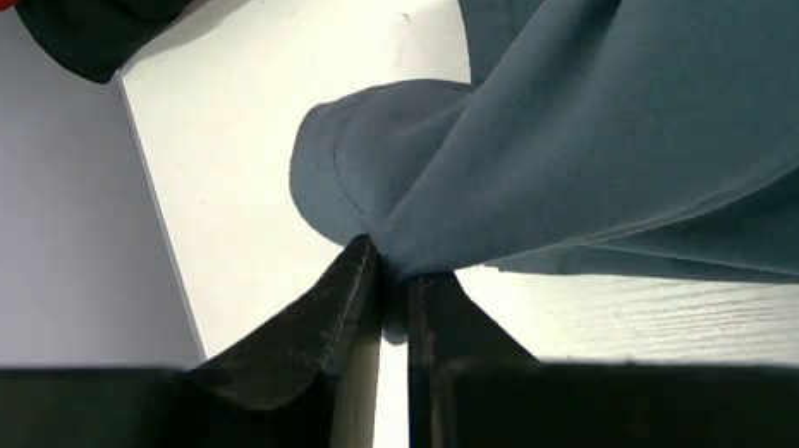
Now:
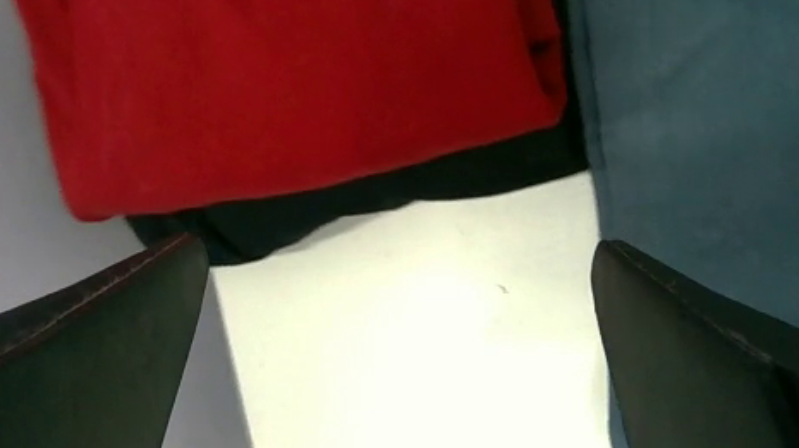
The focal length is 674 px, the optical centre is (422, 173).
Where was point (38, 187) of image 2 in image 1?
out of view
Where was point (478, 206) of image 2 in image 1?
out of view
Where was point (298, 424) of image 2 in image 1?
[217, 220]
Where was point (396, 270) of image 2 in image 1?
[303, 26]
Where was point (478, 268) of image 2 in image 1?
[382, 1]
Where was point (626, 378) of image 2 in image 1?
on the gripper
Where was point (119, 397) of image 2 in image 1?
on the gripper
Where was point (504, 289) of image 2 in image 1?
[408, 16]
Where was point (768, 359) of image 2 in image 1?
on the gripper
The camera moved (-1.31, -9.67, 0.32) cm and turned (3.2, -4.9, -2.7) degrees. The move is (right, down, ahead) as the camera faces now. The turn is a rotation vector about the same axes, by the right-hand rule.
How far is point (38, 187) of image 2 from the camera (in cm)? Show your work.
Match in image 1: out of view, so can't triangulate
Depth ≈ 39.0 cm
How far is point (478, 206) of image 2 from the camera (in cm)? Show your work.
Match in image 1: out of view, so can't triangulate
Depth ≈ 28.1 cm
